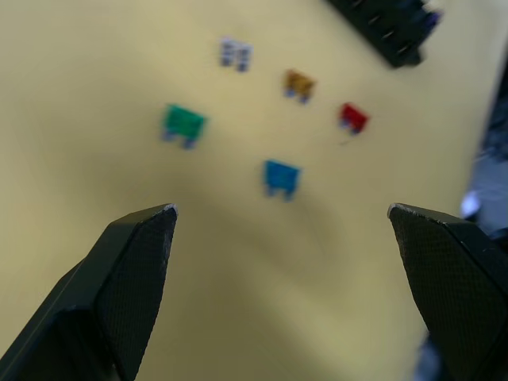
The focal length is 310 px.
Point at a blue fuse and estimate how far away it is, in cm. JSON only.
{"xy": [281, 175], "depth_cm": 16.4}
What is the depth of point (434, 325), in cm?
7.8
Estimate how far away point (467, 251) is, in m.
0.066
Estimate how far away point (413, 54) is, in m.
0.248
